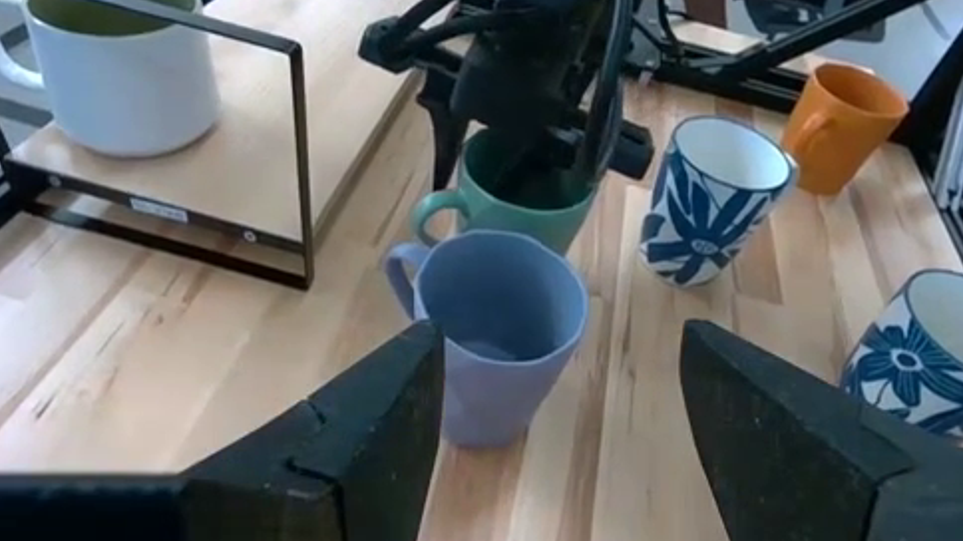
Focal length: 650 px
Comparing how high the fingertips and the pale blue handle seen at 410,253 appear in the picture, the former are lower.
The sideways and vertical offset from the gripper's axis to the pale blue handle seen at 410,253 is 0.067 m to the left and 0.073 m down.
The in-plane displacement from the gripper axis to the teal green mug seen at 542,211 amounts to 0.005 m to the right and 0.058 m down.
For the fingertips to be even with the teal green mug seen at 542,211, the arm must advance 0.259 m.
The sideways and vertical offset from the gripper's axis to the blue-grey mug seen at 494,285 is 0.022 m to the left and 0.098 m down.
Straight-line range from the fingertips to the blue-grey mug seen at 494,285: 0.264 m.
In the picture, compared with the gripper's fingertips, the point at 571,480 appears lower.
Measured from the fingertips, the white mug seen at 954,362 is 0.322 m away.
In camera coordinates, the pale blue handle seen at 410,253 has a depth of 0.353 m.
